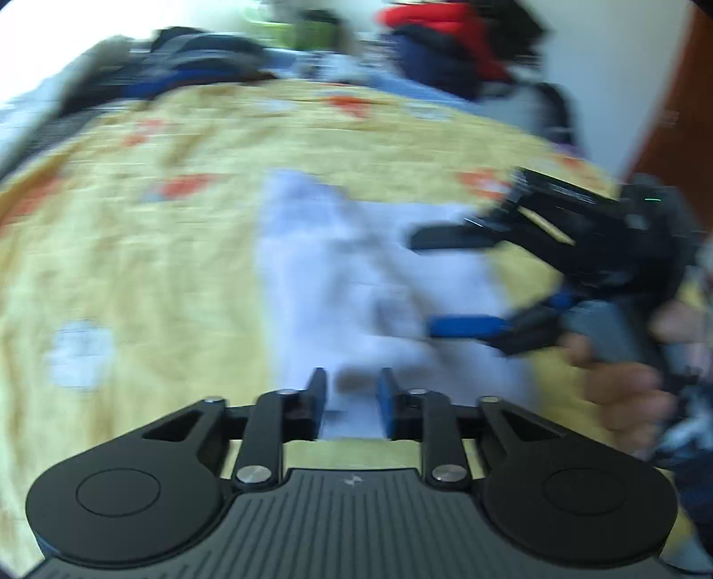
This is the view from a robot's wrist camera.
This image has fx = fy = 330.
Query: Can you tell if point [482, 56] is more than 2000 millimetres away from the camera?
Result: no
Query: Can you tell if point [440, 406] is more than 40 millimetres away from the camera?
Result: yes
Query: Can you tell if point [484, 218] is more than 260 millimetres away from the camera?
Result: no
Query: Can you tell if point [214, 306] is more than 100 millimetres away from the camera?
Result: yes
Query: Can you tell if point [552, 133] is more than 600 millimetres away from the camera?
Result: yes
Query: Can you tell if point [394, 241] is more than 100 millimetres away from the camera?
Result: yes
